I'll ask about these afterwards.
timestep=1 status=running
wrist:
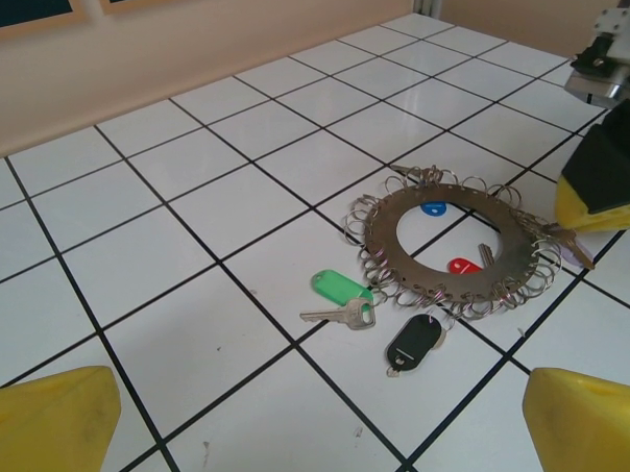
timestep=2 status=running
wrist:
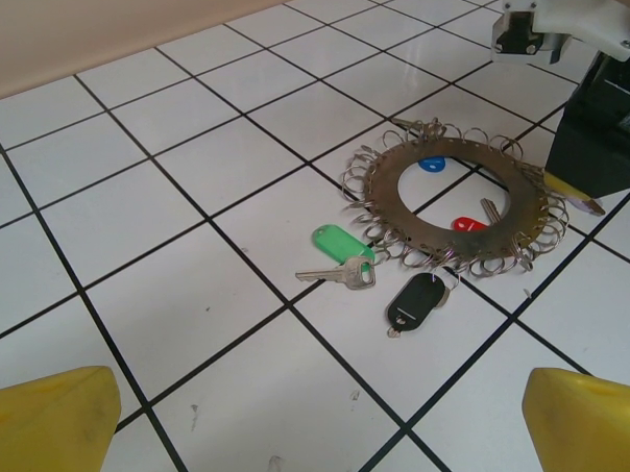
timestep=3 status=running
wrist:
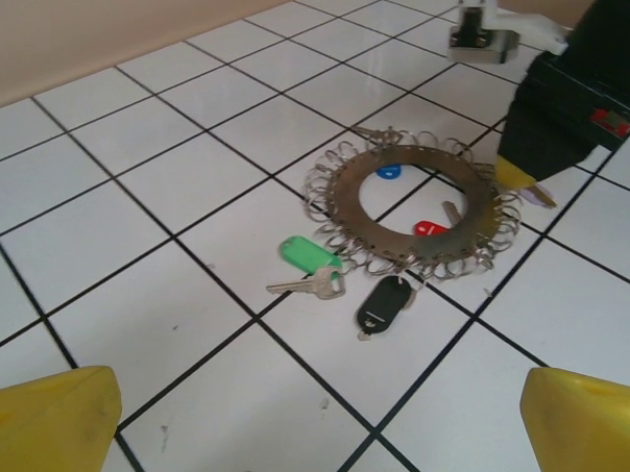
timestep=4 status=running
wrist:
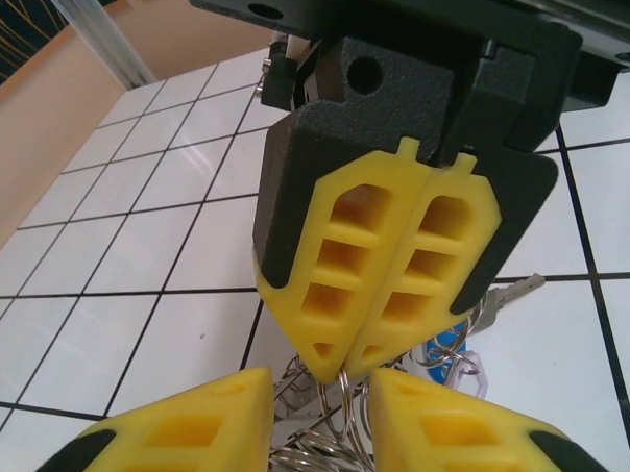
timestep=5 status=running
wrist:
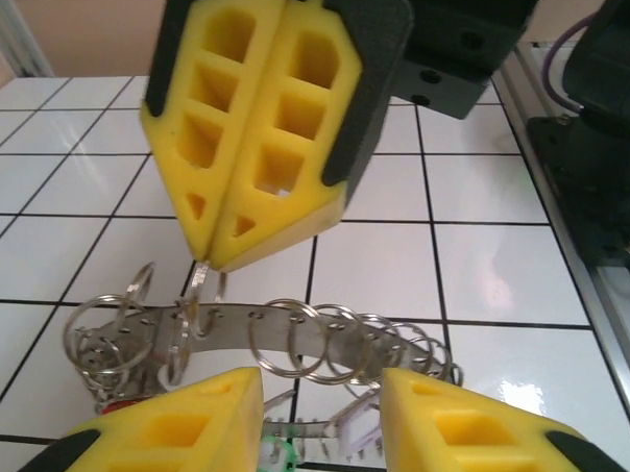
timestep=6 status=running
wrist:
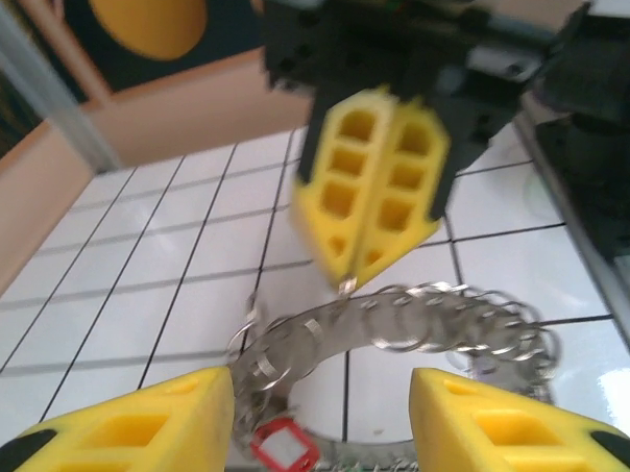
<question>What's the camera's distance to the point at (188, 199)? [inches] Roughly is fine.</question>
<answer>It's roughly 24 inches from the lens.</answer>
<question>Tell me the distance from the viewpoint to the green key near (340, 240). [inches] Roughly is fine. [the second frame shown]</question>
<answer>Close to 12 inches.</answer>
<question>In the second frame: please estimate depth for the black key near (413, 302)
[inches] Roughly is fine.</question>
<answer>10 inches.</answer>
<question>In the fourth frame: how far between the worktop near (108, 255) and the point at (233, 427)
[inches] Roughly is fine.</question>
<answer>About 15 inches.</answer>
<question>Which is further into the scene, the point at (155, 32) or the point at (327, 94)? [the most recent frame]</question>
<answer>That would be the point at (155, 32).</answer>
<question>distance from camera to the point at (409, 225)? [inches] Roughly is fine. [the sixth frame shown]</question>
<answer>That's 5 inches.</answer>
